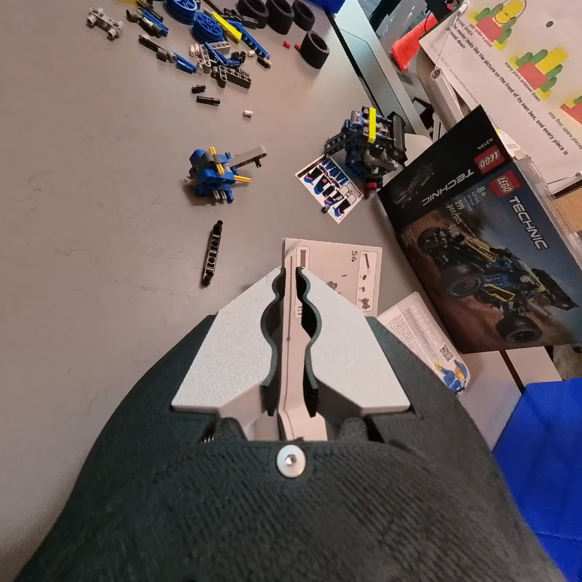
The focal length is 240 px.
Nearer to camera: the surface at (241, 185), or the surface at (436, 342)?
surface at (241, 185)
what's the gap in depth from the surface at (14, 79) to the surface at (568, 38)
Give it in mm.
106
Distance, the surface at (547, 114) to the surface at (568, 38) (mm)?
81
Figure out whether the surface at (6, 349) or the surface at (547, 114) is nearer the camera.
surface at (6, 349)
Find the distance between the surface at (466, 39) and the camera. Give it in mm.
329
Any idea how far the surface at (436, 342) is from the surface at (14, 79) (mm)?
463
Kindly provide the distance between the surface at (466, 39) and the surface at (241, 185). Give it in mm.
377
